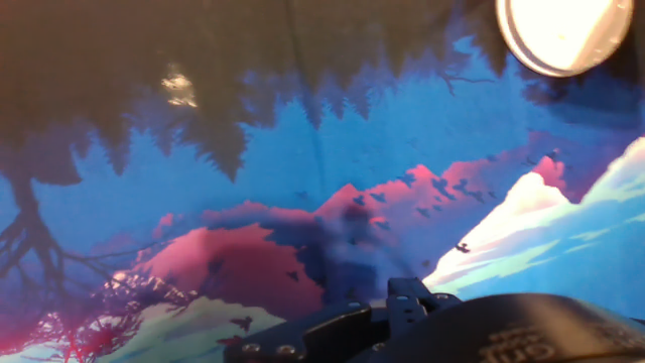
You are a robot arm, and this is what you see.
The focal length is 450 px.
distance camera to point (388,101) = 17 inches
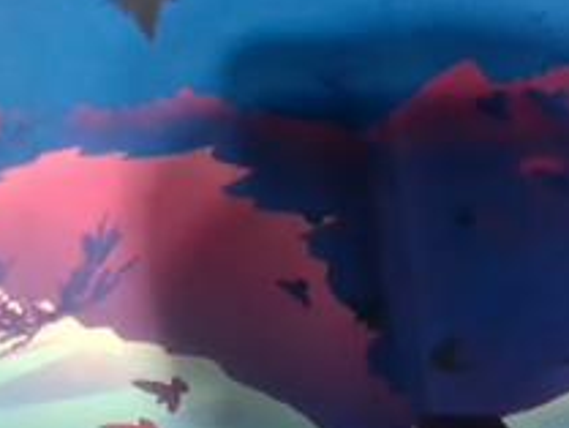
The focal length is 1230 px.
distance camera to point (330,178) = 17 inches
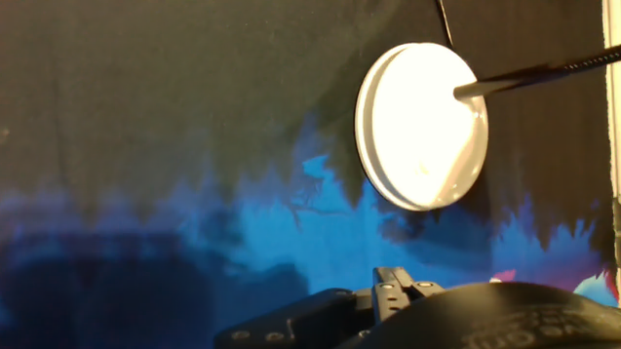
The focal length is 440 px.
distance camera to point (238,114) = 12 inches
